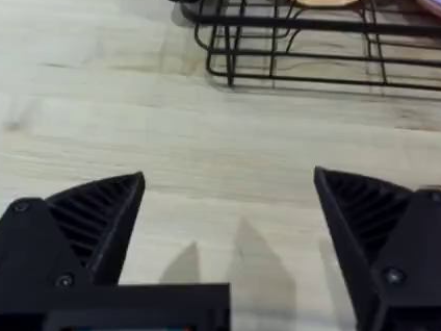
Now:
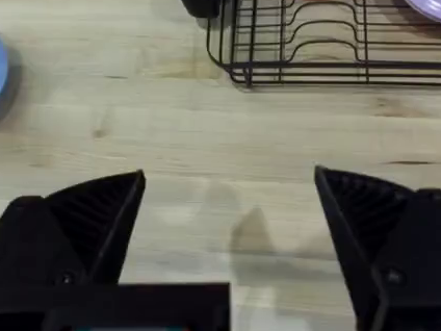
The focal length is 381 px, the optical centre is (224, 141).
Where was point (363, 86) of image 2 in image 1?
[378, 93]
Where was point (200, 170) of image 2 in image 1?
[150, 181]
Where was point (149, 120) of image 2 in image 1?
[89, 115]
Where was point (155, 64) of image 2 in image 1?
[112, 55]
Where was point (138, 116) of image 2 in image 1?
[76, 109]
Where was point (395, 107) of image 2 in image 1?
[422, 120]
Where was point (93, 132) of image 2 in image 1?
[5, 125]
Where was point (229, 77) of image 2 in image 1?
[205, 70]
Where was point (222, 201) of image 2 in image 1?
[178, 227]
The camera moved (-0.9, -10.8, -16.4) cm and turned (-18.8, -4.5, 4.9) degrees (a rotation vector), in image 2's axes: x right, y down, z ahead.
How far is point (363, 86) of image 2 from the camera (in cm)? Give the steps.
Same point in image 1: (378, 93)
Lens distortion: small
Without the rotation = (378, 93) rotated by (18.8, 4.5, -4.9) degrees = (423, -67)
Disparity in y = -67 − 86 = -153 px
Pixels from centre = -67 − 141 = -208 px
Depth = (focal length × move down − pixels from centre × move ahead) / disparity = (381 × (-10.8) − (-208) × (-16.4)) / (-153) = (-4114.8 − 3411.2) / (-153) = -7526 / (-153) = 49.2 cm
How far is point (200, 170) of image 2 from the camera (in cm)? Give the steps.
Same point in image 1: (150, 181)
Lens distortion: small
Without the rotation = (150, 181) rotated by (18.8, 4.5, -4.9) degrees = (178, 60)
Disparity in y = 60 − 170 = -110 px
Pixels from centre = 60 − 141 = -81 px
Depth = (focal length × move down − pixels from centre × move ahead) / disparity = (381 × (-10.8) − (-81) × (-16.4)) / (-110) = (-4114.8 − 1328.4) / (-110) = -5443.2 / (-110) = 49.5 cm
